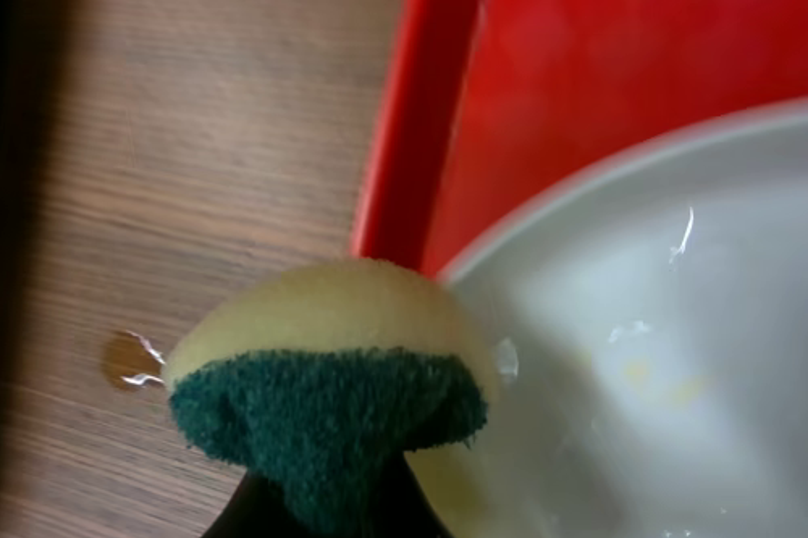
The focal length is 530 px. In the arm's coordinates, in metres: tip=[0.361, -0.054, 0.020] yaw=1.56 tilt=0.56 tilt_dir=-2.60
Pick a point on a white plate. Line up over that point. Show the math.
White plate: pixel (658, 285)
Going straight down, the gripper lands at: (371, 396)
Gap right in the picture ≈ 0.061 m
Gap up in the picture ≈ 0.028 m
Picture right, in the arm's axes = (cos(yaw), sin(yaw)) = (cos(1.56), sin(1.56)) = (0.011, 1.000)
Picture up, in the arm's axes = (-sin(yaw), cos(yaw)) = (-1.000, 0.011)
Move = gap right × picture right + gap up × picture up = 0.061 × (0.011, 1.000) + 0.028 × (-1.000, 0.011) = (-0.027, 0.061) m
Goal = tip + move = (0.361, -0.054) + (-0.027, 0.061) = (0.334, 0.007) m
Distance to move = √((-0.027)² + 0.061²) = 0.067 m
Lined up before the move (within 0.02 m)? 0.067 ≥ 0.02, so no
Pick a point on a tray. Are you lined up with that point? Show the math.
Tray: pixel (568, 57)
Going straight down, the gripper lands at: (371, 396)
Gap right in the picture ≈ 0.043 m
Gap up in the picture ≈ 0.076 m
Picture right, in the arm's axes = (cos(yaw), sin(yaw)) = (cos(1.56), sin(1.56)) = (0.011, 1.000)
Picture up, in the arm's axes = (-sin(yaw), cos(yaw)) = (-1.000, 0.011)
Move = gap right × picture right + gap up × picture up = 0.043 × (0.011, 1.000) + 0.076 × (-1.000, 0.011) = (-0.076, 0.044) m
Goal = tip + move = (0.361, -0.054) + (-0.076, 0.044) = (0.285, -0.010) m
Distance to move = √((-0.076)² + 0.044²) = 0.088 m
Lined up (within 0.02 m)? 0.088 ≥ 0.02, so no
